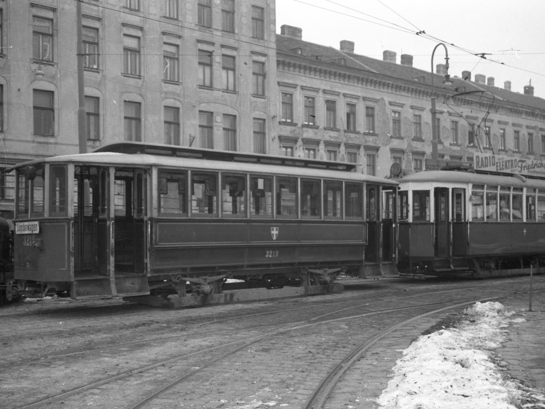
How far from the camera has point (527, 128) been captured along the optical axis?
53786 millimetres

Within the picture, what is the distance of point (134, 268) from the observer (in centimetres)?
1323

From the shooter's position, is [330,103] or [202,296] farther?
[330,103]

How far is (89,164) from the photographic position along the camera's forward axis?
12537 millimetres

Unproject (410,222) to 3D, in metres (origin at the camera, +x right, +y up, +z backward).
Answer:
(3.89, -0.50, -20.02)

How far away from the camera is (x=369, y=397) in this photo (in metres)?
6.38

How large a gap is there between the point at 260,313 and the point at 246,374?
536 centimetres

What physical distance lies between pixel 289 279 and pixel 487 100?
37.6 meters

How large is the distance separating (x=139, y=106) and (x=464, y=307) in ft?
65.1

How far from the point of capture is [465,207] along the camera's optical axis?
20.5 m

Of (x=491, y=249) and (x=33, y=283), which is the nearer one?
(x=33, y=283)

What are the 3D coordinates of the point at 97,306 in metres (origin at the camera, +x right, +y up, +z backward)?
(-3.54, -2.07, -14.46)

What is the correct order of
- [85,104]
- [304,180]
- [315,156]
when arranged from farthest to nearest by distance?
[315,156], [85,104], [304,180]

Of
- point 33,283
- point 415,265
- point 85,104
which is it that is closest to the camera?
point 33,283

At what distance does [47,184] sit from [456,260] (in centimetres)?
1273

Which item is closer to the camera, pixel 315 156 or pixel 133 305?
pixel 133 305

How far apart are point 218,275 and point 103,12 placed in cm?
1771

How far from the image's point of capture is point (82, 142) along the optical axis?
17789 mm

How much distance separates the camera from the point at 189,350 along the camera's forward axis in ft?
29.1

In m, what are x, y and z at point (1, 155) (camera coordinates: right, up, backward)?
(-9.76, 1.77, -25.70)

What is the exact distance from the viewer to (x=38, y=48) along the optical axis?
26803 millimetres

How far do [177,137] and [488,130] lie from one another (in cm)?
2757

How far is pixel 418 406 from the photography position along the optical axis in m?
5.70
